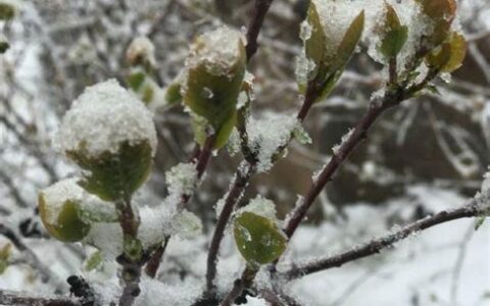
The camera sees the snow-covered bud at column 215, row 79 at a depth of 0.192 meters.
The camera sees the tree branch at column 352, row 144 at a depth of 0.231 meters.
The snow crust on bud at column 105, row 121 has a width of 0.017 meters.
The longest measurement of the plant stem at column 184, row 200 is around 0.033 meters.
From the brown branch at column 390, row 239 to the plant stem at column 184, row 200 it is 0.048 meters.
